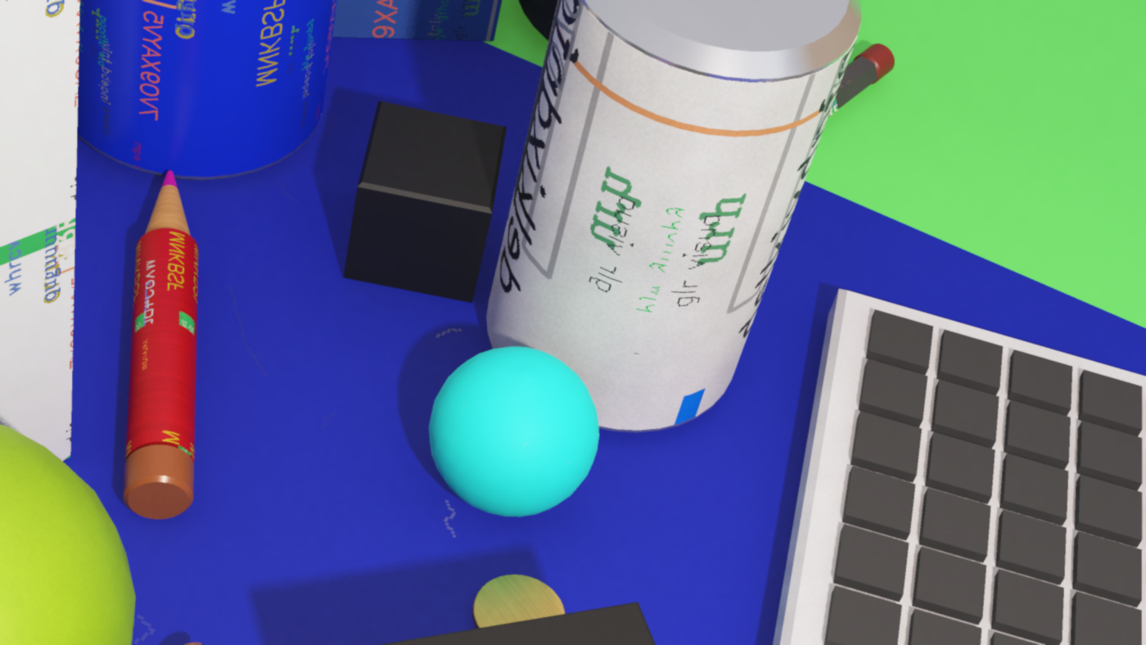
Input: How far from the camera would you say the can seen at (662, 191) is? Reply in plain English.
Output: Measured from the camera, the can seen at (662, 191) is 44.1 centimetres away.
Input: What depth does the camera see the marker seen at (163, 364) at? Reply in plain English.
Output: The z-distance from the camera to the marker seen at (163, 364) is 46.9 centimetres.
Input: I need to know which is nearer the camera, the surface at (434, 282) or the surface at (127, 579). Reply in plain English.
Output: In the depth comparison of the surface at (434, 282) and the surface at (127, 579), the closer one is the surface at (127, 579).
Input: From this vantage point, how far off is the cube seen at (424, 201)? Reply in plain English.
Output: The cube seen at (424, 201) is at a depth of 50.0 centimetres.
